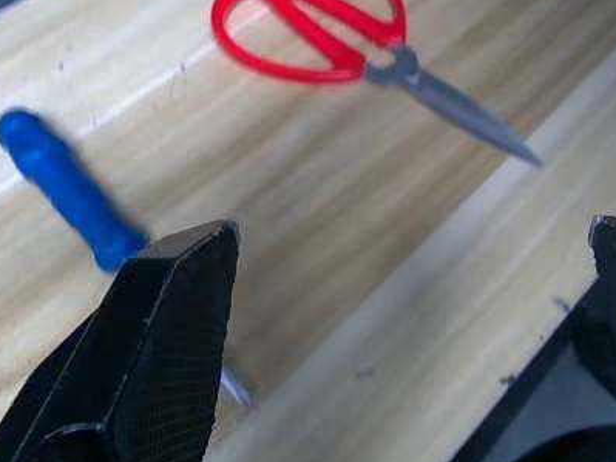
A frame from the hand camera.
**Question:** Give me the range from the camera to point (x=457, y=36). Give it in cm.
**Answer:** 27.1

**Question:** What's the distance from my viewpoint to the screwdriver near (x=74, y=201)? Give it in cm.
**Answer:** 23.2

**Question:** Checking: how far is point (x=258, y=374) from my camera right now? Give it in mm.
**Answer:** 208

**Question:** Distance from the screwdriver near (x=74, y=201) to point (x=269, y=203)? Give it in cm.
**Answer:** 7.2

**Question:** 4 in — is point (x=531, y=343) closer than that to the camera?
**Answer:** No

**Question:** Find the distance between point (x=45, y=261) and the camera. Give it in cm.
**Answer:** 23.3

